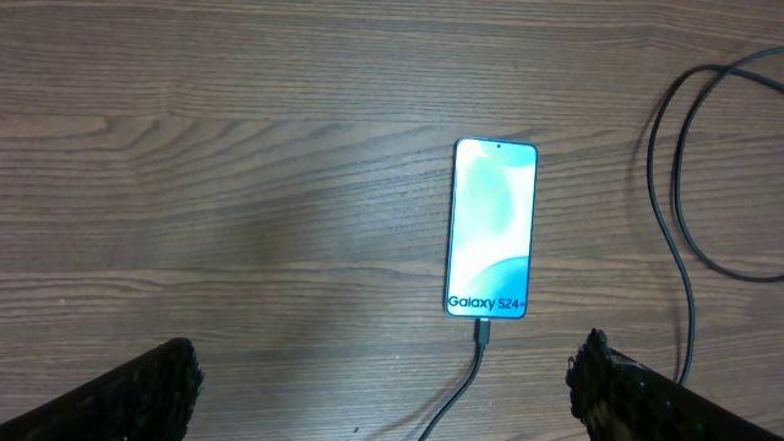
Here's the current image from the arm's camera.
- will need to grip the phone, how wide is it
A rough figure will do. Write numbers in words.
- three inches
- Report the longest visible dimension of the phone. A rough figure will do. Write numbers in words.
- six inches
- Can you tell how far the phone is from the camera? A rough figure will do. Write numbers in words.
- fourteen inches
